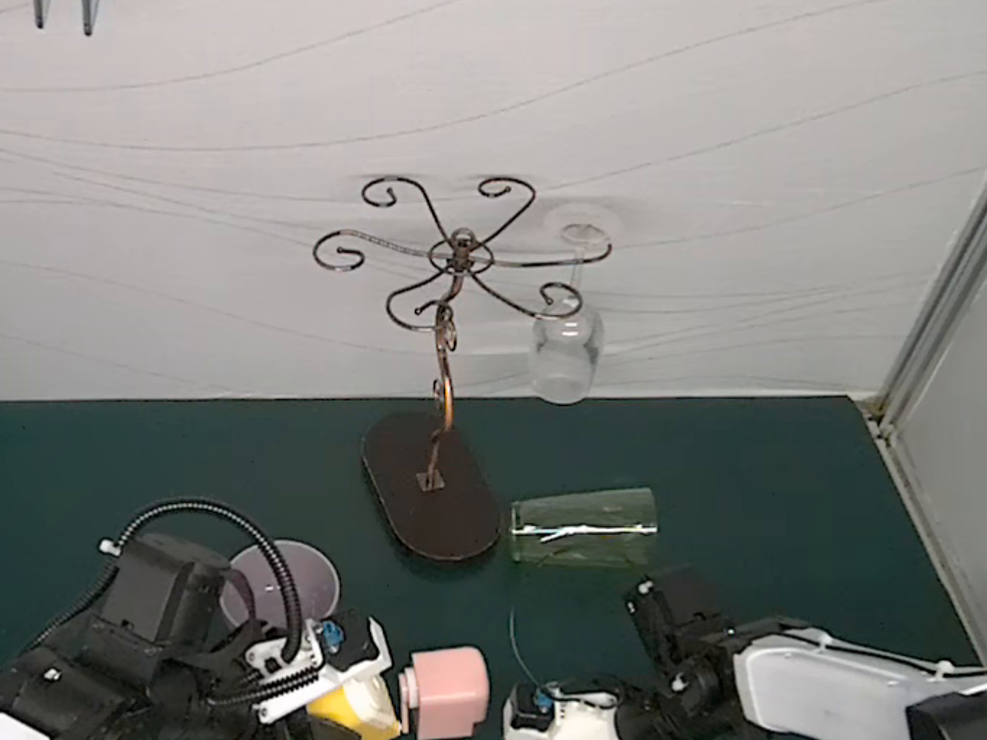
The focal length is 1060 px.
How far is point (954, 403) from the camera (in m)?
1.184
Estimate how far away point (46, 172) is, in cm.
105.4
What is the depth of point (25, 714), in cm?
56.6
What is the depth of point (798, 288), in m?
1.153
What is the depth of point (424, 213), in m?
0.963
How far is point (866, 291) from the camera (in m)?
1.162
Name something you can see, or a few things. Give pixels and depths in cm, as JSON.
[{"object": "pink pencil sharpener", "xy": [448, 691], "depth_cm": 91.4}, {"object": "clear hanging wine glass", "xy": [561, 340], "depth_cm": 99.8}, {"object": "purple bowl", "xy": [250, 577], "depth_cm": 101.4}, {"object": "copper wine glass stand", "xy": [432, 490], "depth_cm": 114.8}]
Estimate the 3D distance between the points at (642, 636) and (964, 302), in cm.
60.2
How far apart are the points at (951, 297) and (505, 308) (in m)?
0.575
